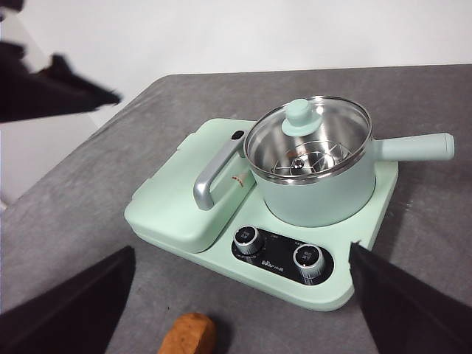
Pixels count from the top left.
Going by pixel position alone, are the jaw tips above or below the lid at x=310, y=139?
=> below
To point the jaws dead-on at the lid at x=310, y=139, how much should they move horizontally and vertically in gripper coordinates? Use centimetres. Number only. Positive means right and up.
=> (8.3, -3.3)
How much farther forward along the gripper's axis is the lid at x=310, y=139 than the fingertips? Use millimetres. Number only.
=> 288
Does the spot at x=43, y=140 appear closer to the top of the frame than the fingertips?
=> yes
